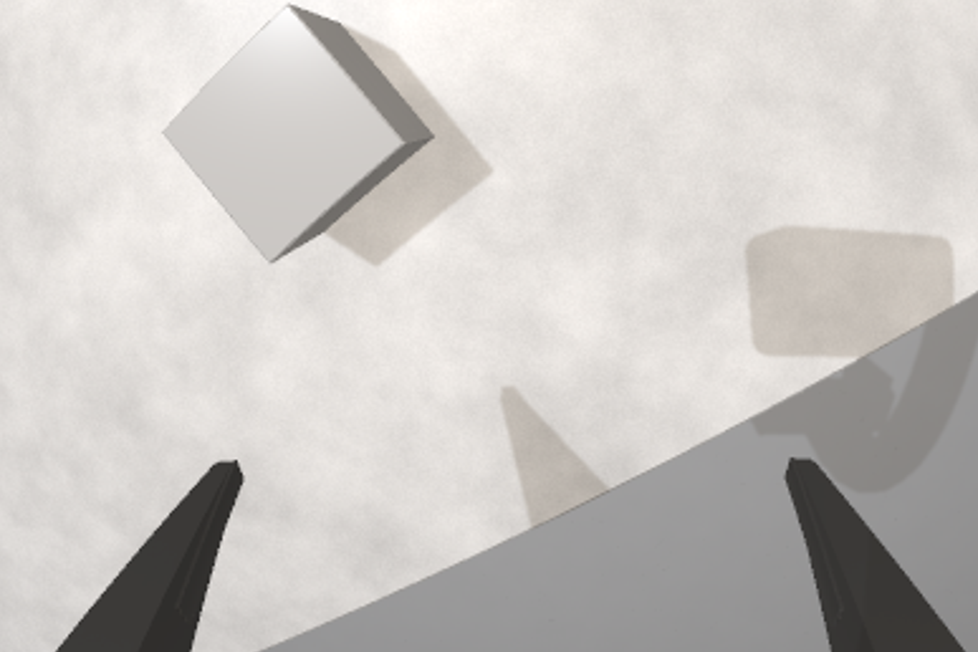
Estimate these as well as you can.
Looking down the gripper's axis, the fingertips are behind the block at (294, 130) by 8.0 centimetres.
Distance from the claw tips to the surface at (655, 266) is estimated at 12.2 centimetres.
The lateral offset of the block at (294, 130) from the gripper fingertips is 5.6 centimetres left.
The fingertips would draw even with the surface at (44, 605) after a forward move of 6.9 centimetres.
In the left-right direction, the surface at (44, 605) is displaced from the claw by 24.3 centimetres left.
